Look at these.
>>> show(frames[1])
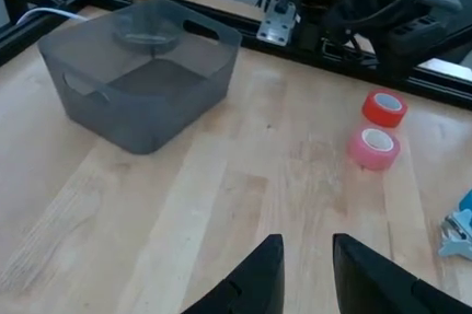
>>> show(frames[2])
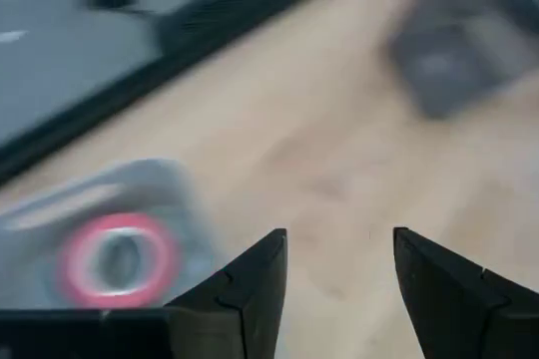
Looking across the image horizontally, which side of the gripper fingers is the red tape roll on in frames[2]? left
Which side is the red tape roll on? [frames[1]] right
